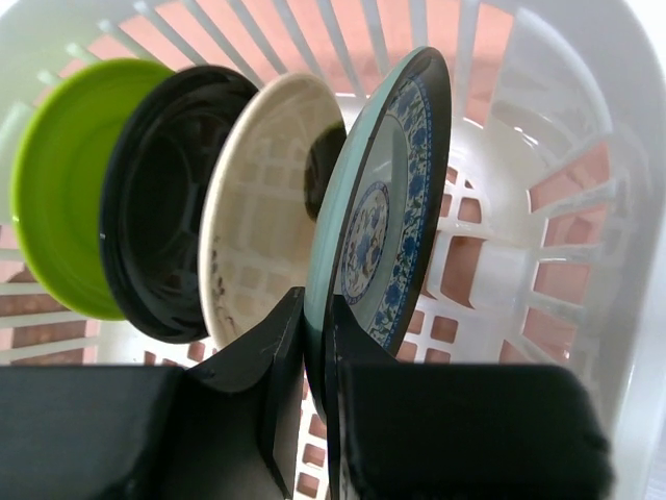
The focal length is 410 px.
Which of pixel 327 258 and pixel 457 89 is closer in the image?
pixel 327 258

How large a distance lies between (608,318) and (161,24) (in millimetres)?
231

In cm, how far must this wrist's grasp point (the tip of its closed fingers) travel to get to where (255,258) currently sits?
5.2

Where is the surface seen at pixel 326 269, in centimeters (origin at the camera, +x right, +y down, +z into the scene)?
(-0.2, 0.4, 10.9)

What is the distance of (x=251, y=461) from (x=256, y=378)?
1.3 cm

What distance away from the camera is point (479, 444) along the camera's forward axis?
3.1 centimetres

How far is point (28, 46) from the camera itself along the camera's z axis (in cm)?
19.4

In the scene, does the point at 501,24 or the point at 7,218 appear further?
the point at 7,218

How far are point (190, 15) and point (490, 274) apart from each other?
0.202 meters

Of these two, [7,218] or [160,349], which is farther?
[160,349]

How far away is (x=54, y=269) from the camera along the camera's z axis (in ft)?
0.649

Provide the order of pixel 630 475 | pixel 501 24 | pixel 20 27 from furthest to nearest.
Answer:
pixel 20 27 > pixel 501 24 > pixel 630 475

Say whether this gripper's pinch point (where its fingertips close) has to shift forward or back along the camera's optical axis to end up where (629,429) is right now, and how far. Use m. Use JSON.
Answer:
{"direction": "back", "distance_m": 0.045}

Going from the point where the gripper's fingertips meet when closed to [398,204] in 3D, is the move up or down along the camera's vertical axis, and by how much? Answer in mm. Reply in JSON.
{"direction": "up", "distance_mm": 41}

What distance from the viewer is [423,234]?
9.09 inches

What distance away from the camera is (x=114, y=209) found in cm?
16.7

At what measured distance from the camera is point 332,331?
4.06 inches

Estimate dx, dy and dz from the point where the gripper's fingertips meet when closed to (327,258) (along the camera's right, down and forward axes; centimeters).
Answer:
(0.5, -1.5, -4.1)

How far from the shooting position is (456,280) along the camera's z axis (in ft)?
0.744

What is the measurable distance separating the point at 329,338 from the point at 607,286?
0.289 ft

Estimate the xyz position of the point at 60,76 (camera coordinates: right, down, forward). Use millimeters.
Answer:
(-143, -93, 213)

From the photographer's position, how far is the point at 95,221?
225mm

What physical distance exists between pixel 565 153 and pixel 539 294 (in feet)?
0.207

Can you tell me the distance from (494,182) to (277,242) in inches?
5.60

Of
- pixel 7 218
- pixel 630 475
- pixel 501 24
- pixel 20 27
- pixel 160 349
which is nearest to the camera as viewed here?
pixel 630 475

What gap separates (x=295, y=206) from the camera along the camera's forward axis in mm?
224

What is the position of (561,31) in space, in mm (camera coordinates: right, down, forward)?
(76, -74, 135)
